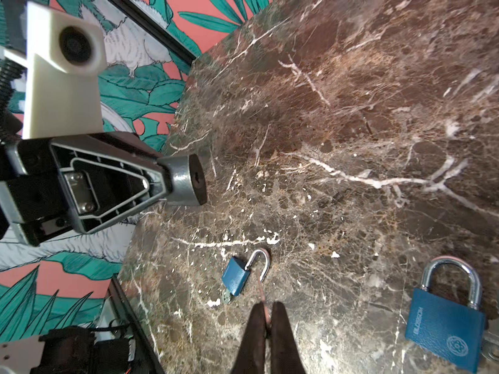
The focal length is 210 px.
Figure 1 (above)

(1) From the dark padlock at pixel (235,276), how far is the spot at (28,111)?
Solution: Estimated: 240 millimeters.
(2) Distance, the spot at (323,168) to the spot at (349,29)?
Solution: That's roughly 190 millimeters.
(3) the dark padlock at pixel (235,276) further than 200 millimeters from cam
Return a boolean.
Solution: true
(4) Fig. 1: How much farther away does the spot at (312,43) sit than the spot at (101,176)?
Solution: It's 168 millimeters farther away.
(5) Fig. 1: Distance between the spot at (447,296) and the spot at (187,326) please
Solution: They're about 343 millimeters apart.
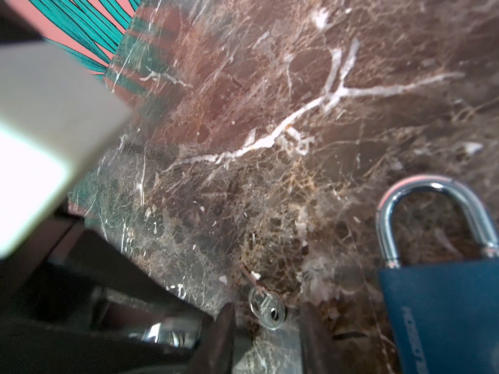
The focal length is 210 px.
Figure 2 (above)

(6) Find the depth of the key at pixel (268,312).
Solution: It's roughly 111 millimeters from the lens.
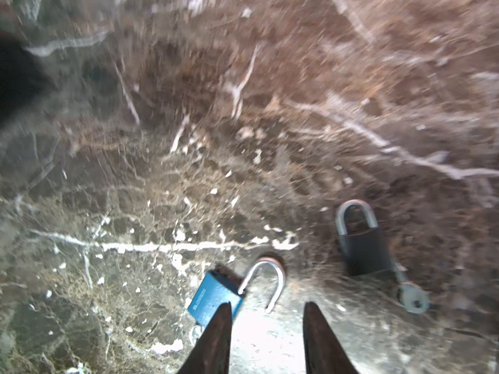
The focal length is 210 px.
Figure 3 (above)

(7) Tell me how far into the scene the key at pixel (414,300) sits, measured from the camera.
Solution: Roughly 137 millimeters.
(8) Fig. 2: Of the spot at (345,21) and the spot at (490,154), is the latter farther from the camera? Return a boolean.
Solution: false
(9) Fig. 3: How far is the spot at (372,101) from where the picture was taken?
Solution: Depth: 170 millimeters.
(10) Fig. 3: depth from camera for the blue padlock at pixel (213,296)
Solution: The blue padlock at pixel (213,296) sits about 168 millimeters away.
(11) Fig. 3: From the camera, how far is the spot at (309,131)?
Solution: The camera is 182 millimeters from the spot at (309,131).
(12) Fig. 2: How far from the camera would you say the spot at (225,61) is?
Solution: Roughly 180 millimeters.
